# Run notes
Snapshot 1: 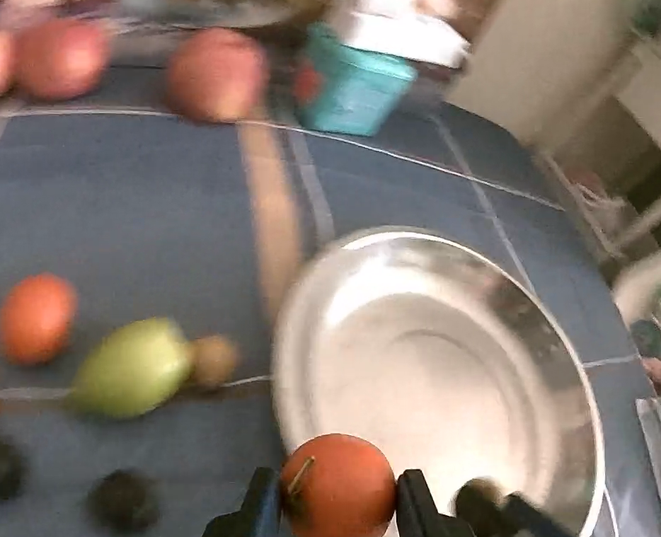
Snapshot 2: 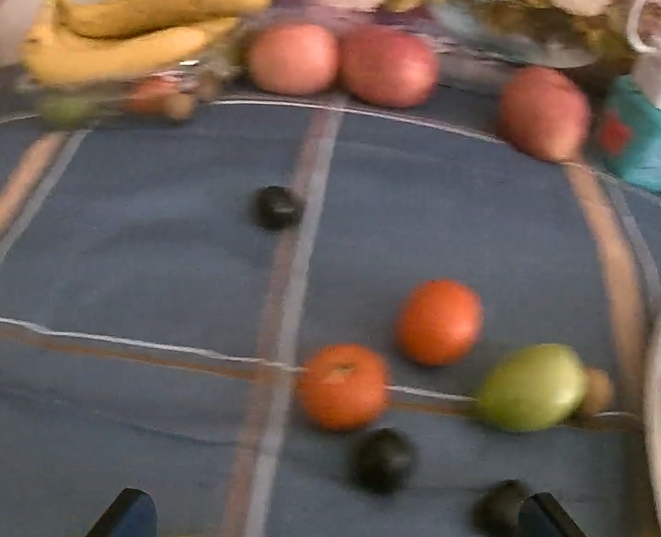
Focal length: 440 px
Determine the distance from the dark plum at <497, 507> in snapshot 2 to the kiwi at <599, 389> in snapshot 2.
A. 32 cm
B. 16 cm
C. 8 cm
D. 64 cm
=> C.
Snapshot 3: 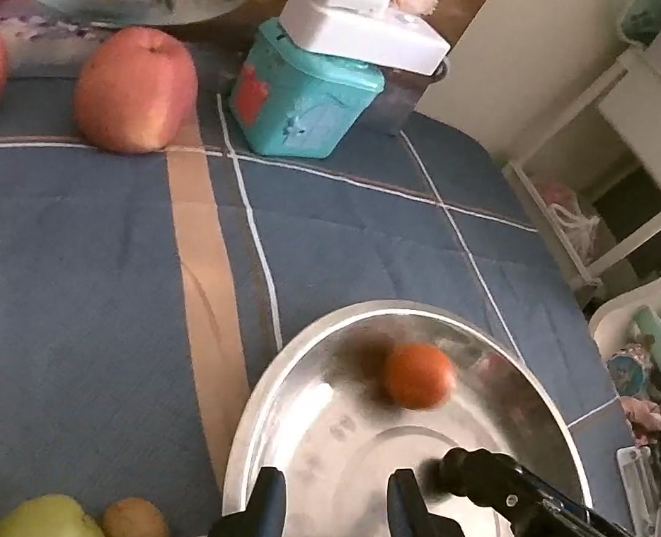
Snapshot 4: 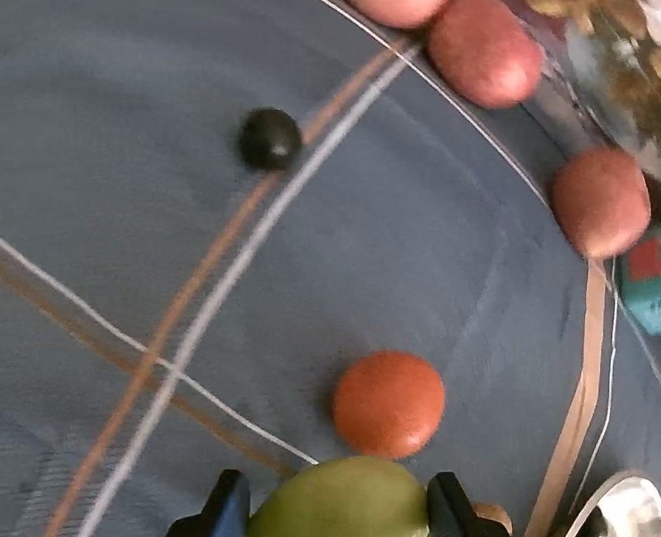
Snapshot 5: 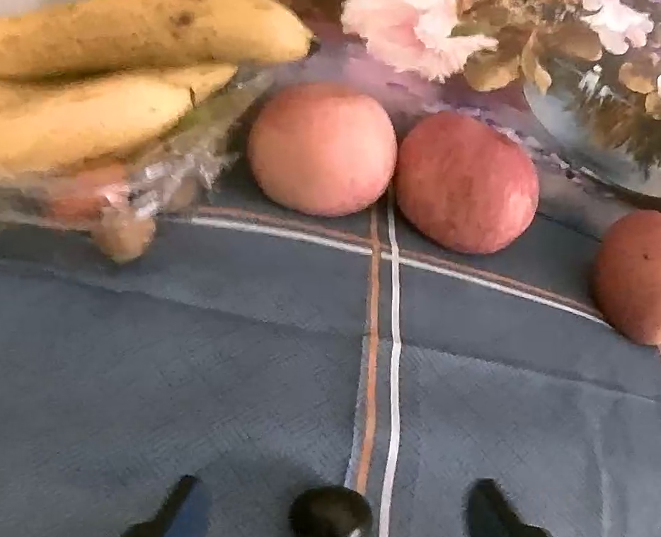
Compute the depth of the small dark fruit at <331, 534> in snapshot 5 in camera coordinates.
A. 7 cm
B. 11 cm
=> B.
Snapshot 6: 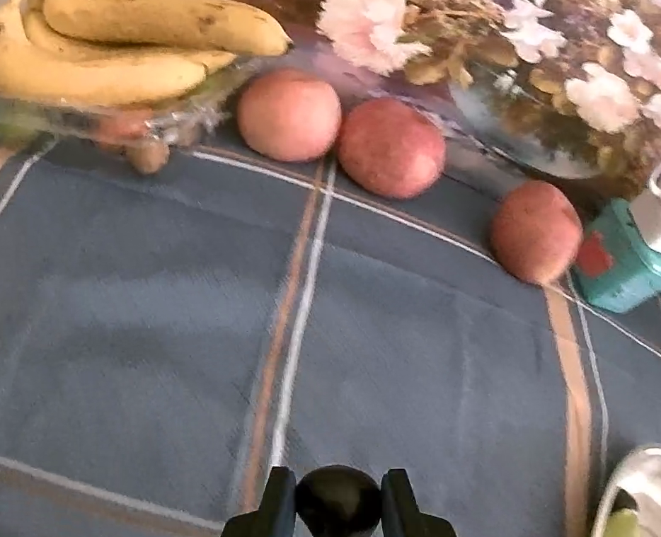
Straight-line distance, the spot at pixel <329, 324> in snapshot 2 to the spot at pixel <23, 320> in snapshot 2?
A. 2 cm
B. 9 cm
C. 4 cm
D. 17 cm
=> D.
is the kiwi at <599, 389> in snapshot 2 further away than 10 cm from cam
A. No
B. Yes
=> B.
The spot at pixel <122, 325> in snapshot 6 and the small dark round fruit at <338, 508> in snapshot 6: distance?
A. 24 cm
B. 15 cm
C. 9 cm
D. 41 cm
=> B.
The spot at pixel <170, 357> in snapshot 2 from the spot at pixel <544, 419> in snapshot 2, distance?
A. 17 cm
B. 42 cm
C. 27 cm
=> A.
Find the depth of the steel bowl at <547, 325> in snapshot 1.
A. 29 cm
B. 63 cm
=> A.
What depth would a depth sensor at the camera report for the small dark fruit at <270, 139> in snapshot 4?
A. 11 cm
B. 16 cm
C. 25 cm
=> B.
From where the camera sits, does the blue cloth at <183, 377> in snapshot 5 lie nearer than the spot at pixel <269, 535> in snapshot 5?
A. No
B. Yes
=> A.
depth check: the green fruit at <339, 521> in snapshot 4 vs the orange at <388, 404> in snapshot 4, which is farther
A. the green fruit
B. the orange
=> B.
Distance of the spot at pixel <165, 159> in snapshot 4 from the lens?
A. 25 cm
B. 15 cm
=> B.
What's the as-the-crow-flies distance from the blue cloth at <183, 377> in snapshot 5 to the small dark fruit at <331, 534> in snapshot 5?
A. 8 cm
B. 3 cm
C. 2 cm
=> A.
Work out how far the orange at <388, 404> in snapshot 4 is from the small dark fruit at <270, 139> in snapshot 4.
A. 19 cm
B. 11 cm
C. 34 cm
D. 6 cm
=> B.
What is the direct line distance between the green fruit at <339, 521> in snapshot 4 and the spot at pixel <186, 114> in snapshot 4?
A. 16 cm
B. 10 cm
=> A.
